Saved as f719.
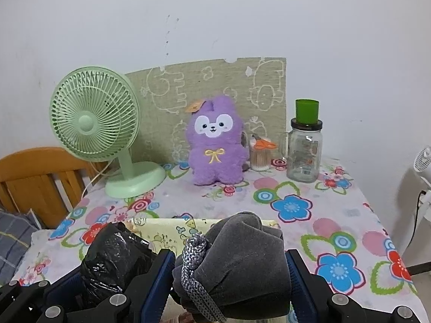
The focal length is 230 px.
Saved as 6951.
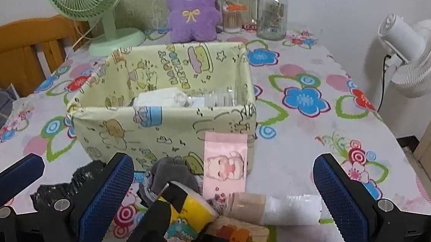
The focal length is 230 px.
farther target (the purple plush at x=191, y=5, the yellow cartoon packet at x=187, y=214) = the purple plush
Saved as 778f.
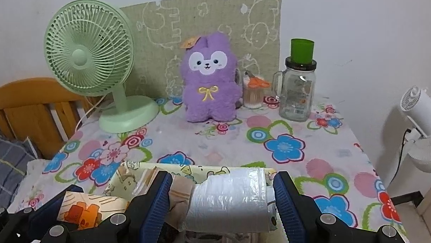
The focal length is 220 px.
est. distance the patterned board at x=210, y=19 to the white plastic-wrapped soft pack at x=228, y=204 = 0.523 m
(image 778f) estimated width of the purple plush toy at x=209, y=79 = 0.127 m
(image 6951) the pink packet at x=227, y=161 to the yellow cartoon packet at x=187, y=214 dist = 0.064 m
